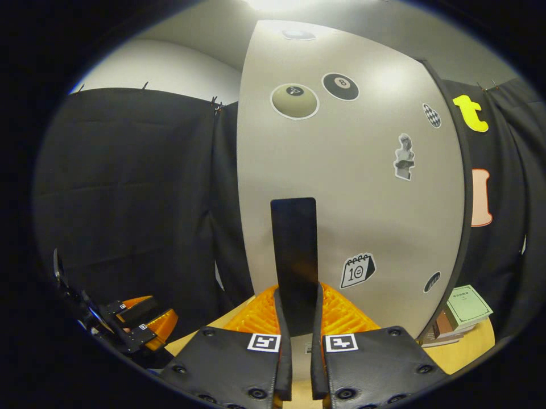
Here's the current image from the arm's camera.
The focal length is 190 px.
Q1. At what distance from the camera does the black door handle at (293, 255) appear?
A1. About 0.111 m.

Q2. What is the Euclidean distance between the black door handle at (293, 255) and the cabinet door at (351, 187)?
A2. I get 0.090 m.

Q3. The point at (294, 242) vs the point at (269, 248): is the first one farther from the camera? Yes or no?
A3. no

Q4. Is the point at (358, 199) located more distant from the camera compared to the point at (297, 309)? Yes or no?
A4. yes

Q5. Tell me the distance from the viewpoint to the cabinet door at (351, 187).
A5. 0.152 m.

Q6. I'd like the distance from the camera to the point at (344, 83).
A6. It's roughly 0.145 m from the lens.

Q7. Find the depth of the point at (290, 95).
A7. I'd say 0.145 m.

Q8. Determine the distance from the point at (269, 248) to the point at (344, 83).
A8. Roughly 0.205 m in a straight line.

